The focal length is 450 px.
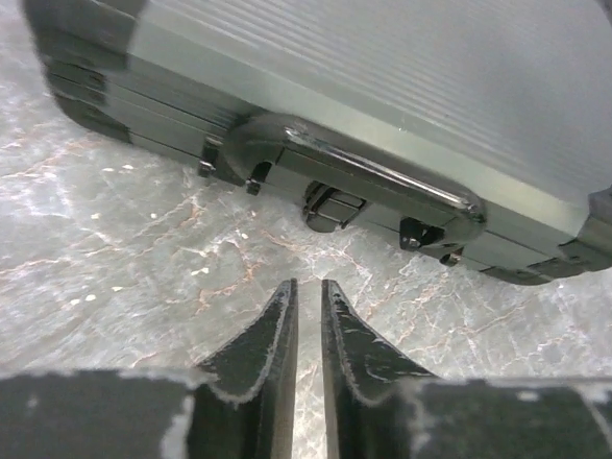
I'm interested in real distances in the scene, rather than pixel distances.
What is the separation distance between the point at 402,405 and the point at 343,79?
19.0 centimetres

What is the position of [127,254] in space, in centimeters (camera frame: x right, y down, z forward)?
(-9.7, 1.3, 24.8)

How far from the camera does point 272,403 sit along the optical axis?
6.7cm

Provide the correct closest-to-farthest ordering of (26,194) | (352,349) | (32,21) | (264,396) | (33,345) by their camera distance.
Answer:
(264,396)
(352,349)
(32,21)
(33,345)
(26,194)

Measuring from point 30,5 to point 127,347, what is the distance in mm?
160

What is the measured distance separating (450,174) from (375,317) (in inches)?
4.34

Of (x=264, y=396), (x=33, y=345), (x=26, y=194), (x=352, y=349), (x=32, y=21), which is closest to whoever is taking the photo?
(x=264, y=396)

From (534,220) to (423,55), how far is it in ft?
0.33

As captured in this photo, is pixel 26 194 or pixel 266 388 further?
pixel 26 194

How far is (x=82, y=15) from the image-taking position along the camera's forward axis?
0.591 feet

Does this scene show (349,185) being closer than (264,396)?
No

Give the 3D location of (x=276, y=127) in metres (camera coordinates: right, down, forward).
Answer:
(-0.012, -0.043, 0.190)

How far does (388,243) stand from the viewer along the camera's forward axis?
301mm

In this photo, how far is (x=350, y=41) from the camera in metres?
0.22

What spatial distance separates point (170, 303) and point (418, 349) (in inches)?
6.09

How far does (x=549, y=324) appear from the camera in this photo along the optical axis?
1.060 ft

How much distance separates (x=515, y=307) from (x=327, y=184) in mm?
191

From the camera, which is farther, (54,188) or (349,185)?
(54,188)

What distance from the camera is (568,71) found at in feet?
0.86

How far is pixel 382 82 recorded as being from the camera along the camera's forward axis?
8.43 inches

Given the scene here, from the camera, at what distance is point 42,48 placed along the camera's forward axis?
197 mm

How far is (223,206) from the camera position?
0.897 feet

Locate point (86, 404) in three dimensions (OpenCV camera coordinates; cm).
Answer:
(-1.6, 1.3, 3.3)
